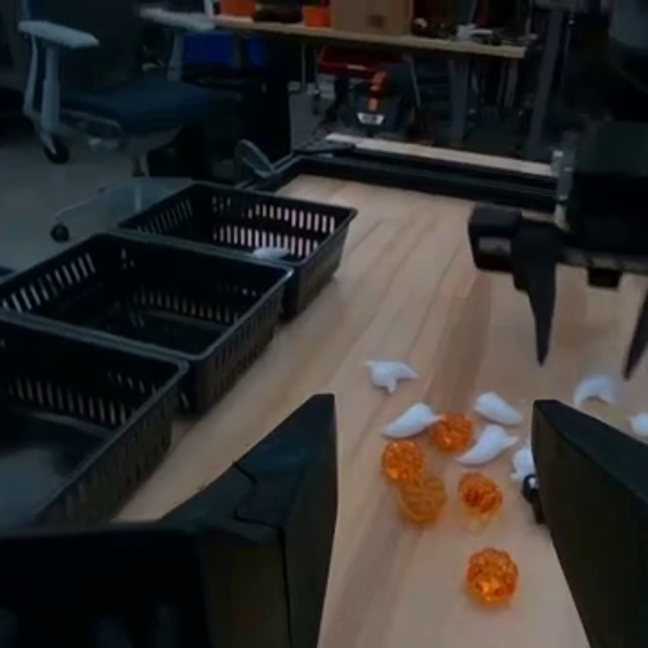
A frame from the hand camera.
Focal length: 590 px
The white ghost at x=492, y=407 is out of line with the gripper, and to fix that it must be moved in the image to the left.
To place the white ghost at the black basket at x=0, y=416, the robot would have to move it horizontally to the left in the image.
